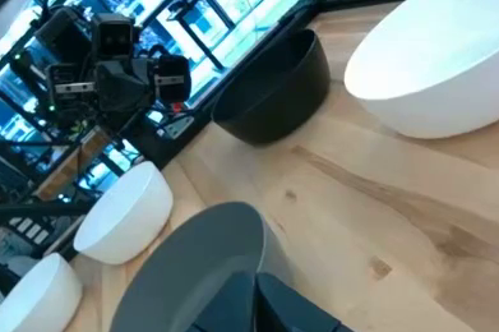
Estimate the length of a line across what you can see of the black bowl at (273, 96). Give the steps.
True size ≈ 13.5 cm
Edges: (234, 134), (322, 47)
Size in the image = √((322 - 234)² + (134 - 47)²) = 124 px
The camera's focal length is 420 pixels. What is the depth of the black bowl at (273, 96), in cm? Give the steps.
Distance from the camera = focal length × true size / size in the image = 420 × 13.5 / 124 = 45.7 cm
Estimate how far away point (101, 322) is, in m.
0.496
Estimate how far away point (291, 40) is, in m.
0.531
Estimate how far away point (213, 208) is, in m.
0.341
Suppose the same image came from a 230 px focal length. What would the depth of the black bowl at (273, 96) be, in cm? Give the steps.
Distance from the camera = focal length × true size / size in the image = 230 × 13.5 / 124 = 25.0 cm
